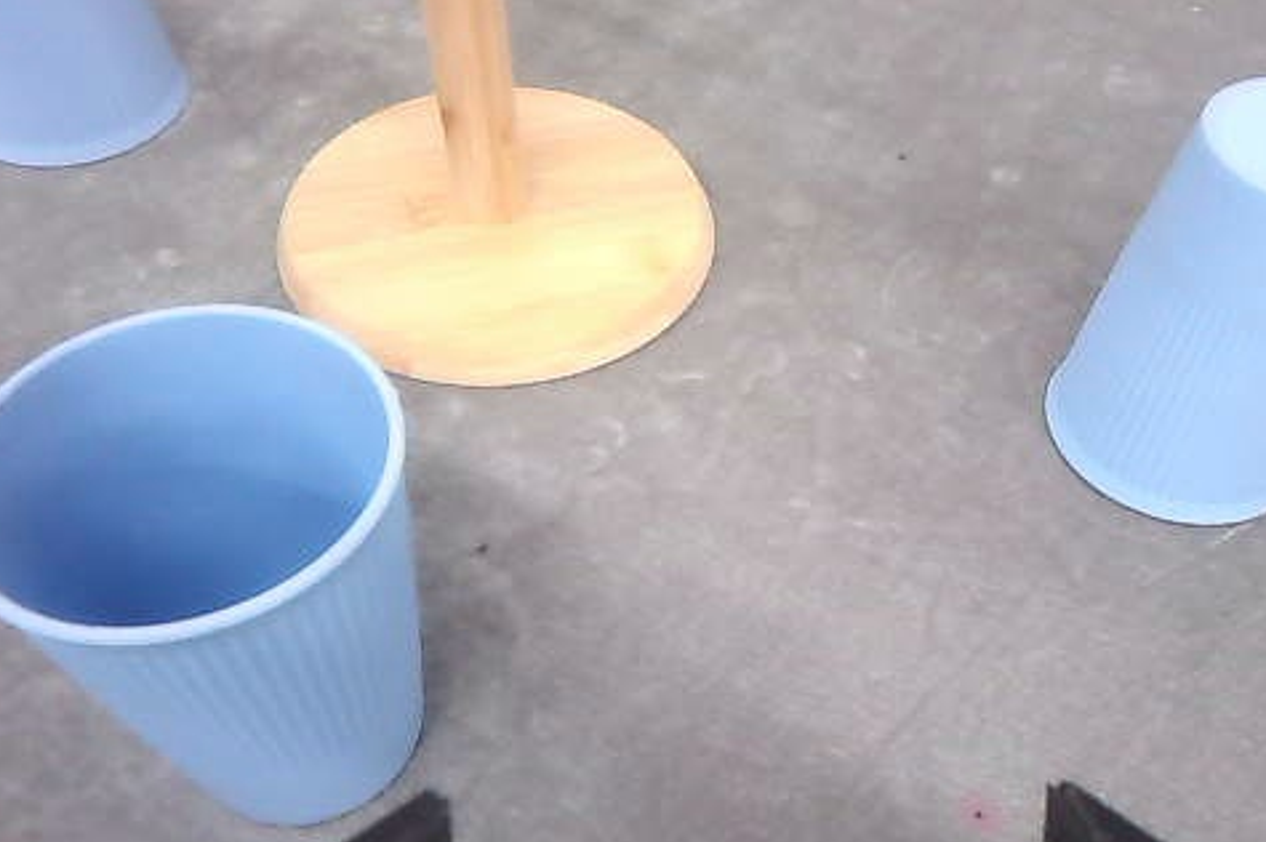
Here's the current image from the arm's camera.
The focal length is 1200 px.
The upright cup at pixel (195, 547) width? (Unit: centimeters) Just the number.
10.8
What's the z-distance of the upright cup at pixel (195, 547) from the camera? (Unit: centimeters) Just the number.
28.9
